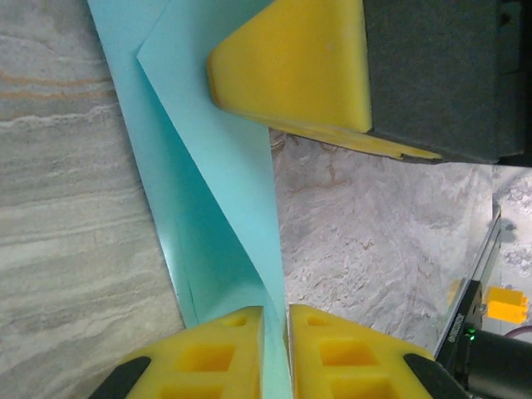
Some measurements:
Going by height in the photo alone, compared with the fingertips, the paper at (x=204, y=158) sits higher.
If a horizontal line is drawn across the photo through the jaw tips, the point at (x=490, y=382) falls below it.
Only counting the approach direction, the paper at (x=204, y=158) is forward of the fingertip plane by 0.6 inches.
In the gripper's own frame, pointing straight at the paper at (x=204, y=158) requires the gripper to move up.
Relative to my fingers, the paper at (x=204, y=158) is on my left.
